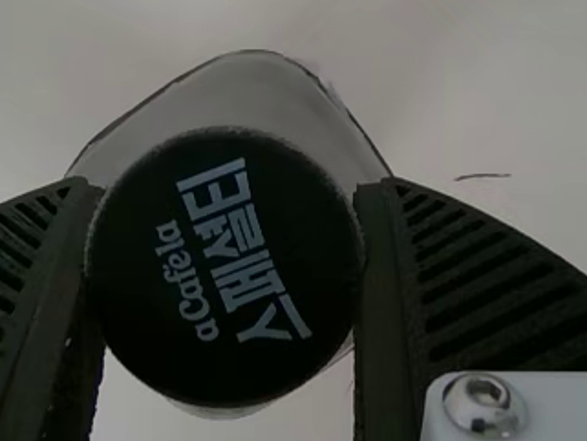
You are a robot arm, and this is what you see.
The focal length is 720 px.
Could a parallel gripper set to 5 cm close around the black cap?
yes
